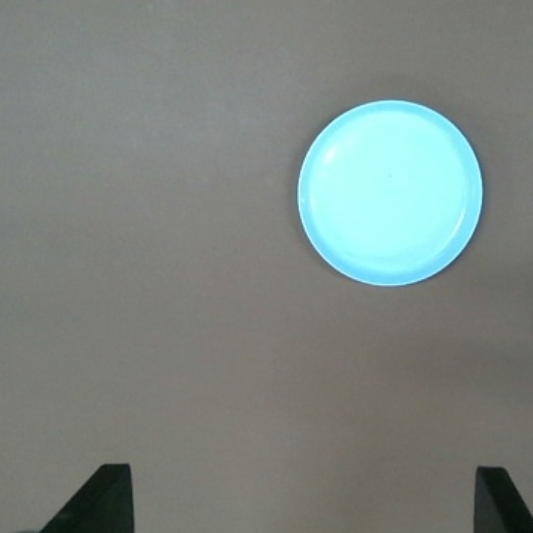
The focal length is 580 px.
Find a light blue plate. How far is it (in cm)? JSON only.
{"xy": [389, 183], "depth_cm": 59.6}
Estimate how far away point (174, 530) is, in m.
0.678
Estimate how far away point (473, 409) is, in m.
0.638
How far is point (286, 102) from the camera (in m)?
0.593
